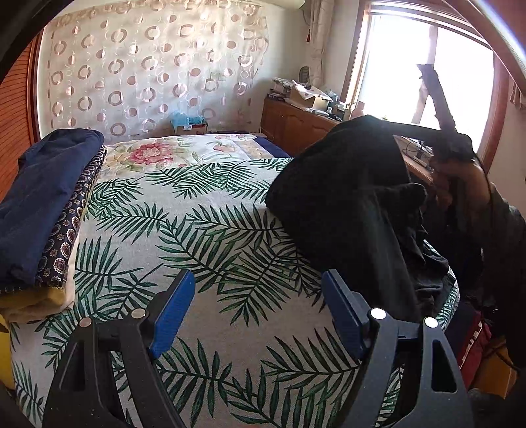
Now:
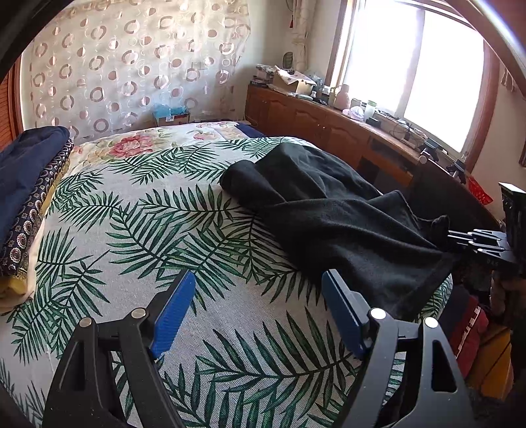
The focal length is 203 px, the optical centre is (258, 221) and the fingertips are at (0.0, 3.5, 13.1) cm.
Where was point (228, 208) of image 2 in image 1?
[275, 228]
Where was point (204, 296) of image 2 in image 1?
[264, 308]
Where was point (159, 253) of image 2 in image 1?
[217, 268]
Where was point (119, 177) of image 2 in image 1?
[159, 189]
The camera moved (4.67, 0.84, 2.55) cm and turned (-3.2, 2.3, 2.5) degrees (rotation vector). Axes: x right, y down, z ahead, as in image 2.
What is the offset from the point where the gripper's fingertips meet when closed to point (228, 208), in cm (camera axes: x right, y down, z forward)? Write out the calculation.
In image 1: (275, 228)
Lens distortion: small
Without the rotation = (275, 228) rotated by (3.2, -2.3, -2.5) degrees = (267, 216)
Disparity in x = 267 - 228 = 39 px
Pixels from centre = 267 - 258 = 9 px
Depth = (focal length * move right - pixels from centre * move ahead) / disparity = (203 * 4.67 - 9 * 2.55) / 39 = (948.01 - 22.95) / 39 = 925.06 / 39 = 23.7 cm
Right of the camera ≈ -3.4 cm
Down from the camera ≈ -1.4 cm
Offset = (right, down, depth) - fingertips = (-3.4, -1.4, 23.7) - (0.0, 3.5, 13.1) = (-3.4, -4.9, 10.6) cm
Between the fingers? no
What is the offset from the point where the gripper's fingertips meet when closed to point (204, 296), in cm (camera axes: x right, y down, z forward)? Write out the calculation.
In image 1: (264, 308)
Lens distortion: too large to triangulate
Depth ≈ 15.6 cm
Right of the camera ≈ -4.5 cm
Down from the camera ≈ 6.2 cm
Offset = (right, down, depth) - fingertips = (-4.5, 6.2, 15.6) - (0.0, 3.5, 13.1) = (-4.5, 2.7, 2.5) cm
Between the fingers? no
